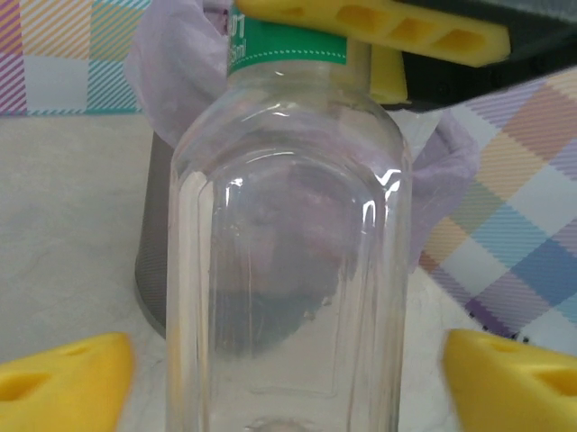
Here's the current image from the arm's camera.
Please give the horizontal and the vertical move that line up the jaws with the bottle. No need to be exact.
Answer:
Right by 1 mm / up by 36 mm.
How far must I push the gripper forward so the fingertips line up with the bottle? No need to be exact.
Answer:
6 mm.
